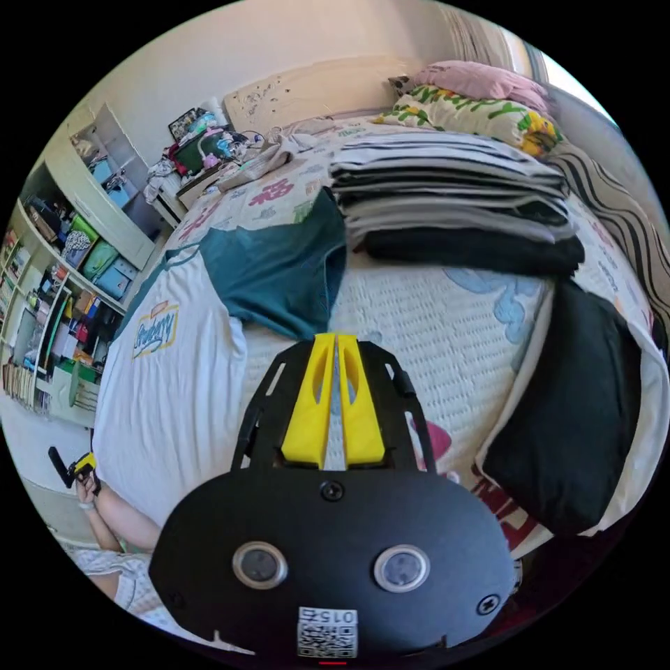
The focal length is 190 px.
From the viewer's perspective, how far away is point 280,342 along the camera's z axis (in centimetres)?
18.5

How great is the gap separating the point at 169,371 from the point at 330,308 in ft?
0.784

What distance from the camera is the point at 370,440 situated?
6.2cm

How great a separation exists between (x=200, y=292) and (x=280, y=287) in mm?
148

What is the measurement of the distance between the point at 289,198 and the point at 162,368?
362mm

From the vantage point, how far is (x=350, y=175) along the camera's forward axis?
147 millimetres

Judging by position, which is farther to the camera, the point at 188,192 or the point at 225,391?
the point at 188,192

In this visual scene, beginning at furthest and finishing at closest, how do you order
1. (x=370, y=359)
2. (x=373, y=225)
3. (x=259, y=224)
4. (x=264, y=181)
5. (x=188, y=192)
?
(x=188, y=192) → (x=264, y=181) → (x=259, y=224) → (x=373, y=225) → (x=370, y=359)

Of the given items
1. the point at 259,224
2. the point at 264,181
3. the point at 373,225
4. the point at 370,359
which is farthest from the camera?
the point at 264,181

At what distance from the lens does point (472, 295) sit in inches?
6.06

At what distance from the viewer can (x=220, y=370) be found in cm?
18.9

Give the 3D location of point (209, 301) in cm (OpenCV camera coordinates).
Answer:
(-17.4, -5.2, 23.6)

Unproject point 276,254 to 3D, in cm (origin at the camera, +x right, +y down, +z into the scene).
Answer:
(-7.7, -10.9, 23.3)

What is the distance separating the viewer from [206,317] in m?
0.224

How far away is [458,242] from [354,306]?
4.66 inches

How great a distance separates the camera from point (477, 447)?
0.111 meters

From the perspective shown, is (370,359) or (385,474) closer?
(385,474)

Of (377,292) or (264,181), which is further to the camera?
(264,181)

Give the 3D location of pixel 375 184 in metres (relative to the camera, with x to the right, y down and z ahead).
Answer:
(0.037, -0.142, 0.146)

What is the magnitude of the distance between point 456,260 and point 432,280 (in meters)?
0.034

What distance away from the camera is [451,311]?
154 millimetres

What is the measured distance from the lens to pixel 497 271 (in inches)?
6.16

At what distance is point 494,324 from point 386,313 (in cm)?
10.1
